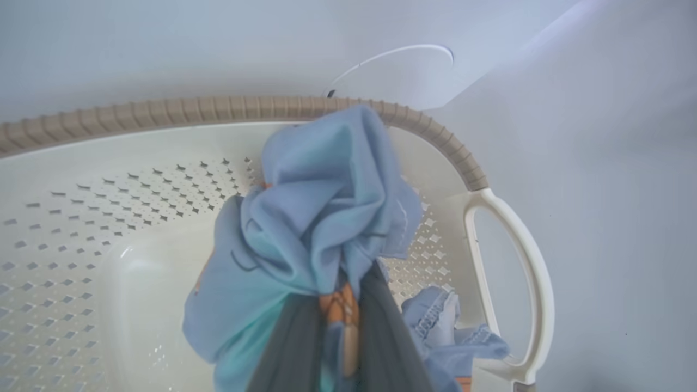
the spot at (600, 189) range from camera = 0.396 m
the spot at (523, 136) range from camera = 0.383 m
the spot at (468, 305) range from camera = 0.189 m
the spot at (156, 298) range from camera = 0.225 m
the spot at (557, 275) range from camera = 0.348 m
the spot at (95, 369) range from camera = 0.179 m
